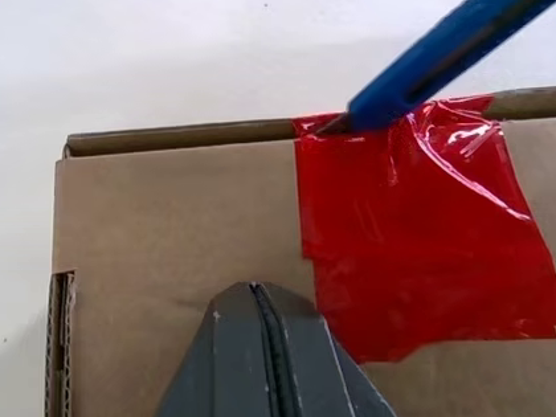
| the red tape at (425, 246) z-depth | 10.4 cm |
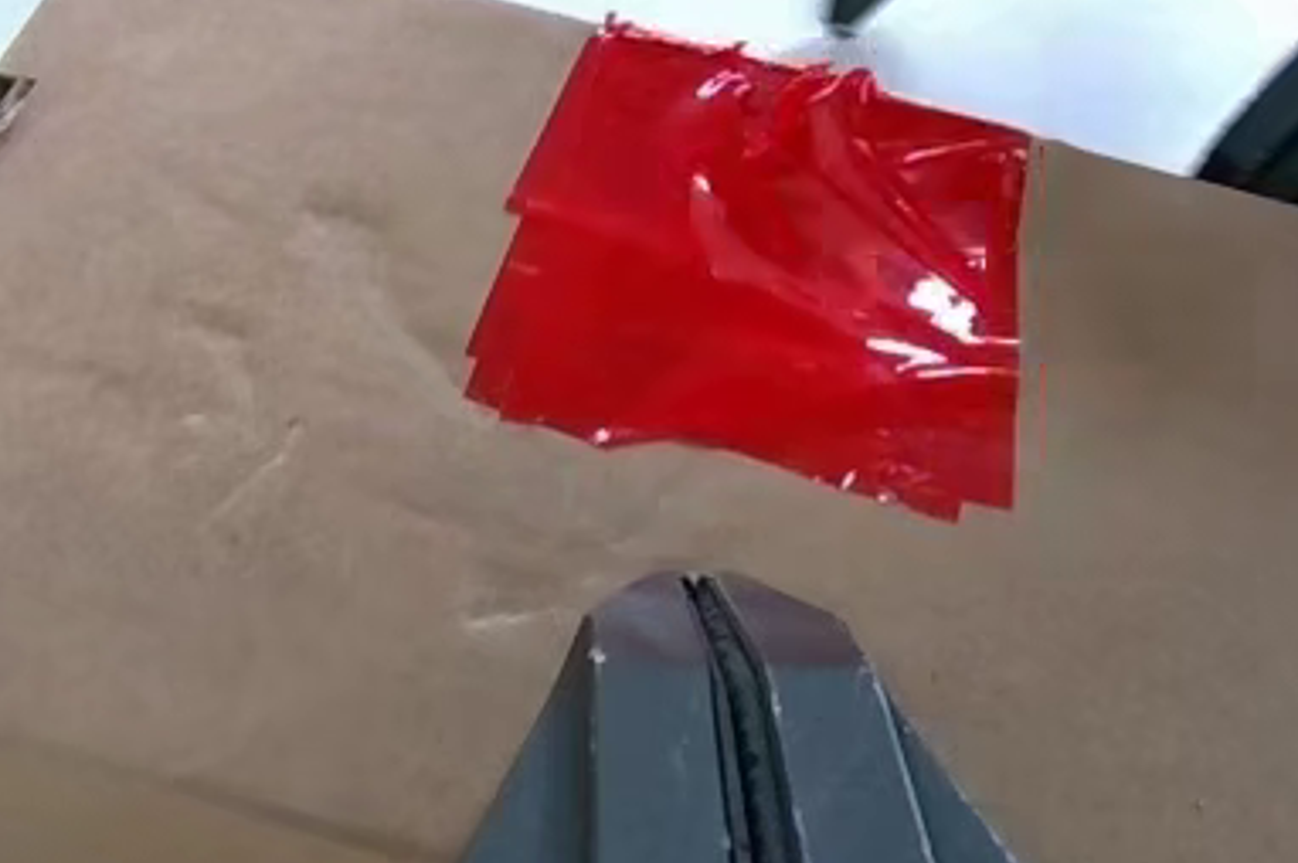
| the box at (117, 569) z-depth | 10.7 cm |
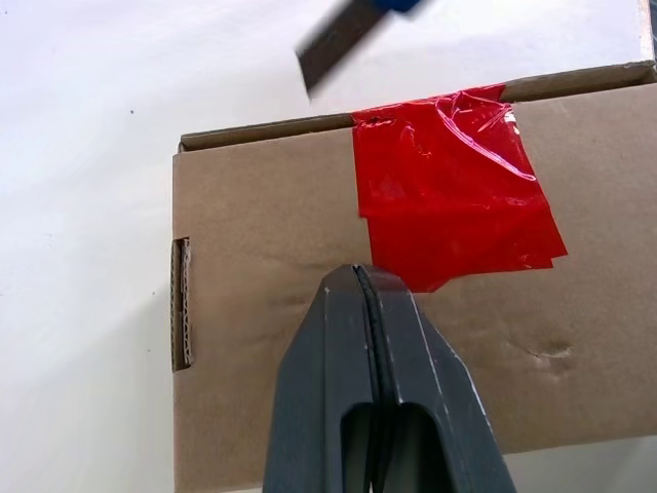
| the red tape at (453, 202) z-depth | 10.7 cm |
